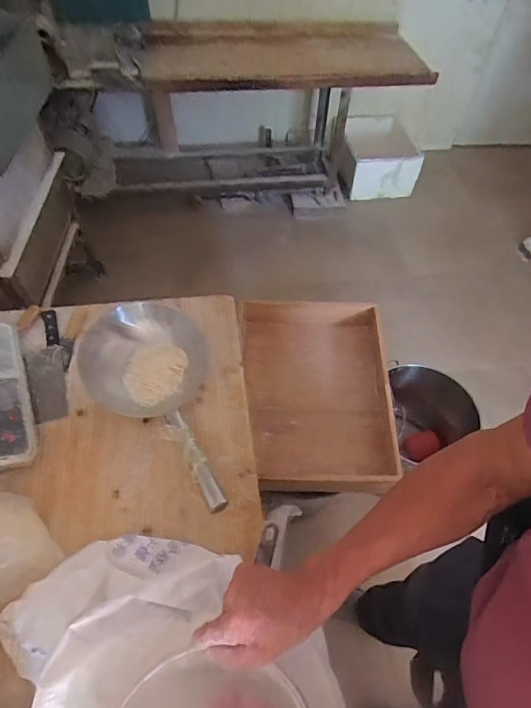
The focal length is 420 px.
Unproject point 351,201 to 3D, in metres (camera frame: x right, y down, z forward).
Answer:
(0.484, -0.848, 2.384)

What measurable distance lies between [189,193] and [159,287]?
0.511 metres

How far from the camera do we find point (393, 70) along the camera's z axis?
1.815m

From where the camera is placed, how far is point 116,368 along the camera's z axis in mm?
851

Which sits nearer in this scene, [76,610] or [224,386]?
[76,610]

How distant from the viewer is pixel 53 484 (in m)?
0.754

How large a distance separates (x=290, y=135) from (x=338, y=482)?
189.3 centimetres

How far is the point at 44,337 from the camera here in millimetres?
924

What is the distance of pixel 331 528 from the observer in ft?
4.337

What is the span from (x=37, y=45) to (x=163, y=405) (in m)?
1.305

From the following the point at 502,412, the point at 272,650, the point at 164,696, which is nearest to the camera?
the point at 272,650

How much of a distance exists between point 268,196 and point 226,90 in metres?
0.619

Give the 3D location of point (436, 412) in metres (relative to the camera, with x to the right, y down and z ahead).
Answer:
(0.643, 0.222, 1.562)

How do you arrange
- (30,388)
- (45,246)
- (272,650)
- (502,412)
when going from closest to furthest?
(272,650) → (30,388) → (45,246) → (502,412)

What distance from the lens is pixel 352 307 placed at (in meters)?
1.232

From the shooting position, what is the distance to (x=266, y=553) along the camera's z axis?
510 millimetres

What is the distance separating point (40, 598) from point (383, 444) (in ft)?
2.576

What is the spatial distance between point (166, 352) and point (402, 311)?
147.3cm

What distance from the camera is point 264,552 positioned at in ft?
1.667

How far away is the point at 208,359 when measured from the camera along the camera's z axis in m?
0.926

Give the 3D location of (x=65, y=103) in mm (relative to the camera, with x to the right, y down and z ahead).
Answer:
(-837, -1048, 1855)

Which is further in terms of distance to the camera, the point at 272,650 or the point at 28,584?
the point at 28,584

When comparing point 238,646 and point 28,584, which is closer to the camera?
point 238,646
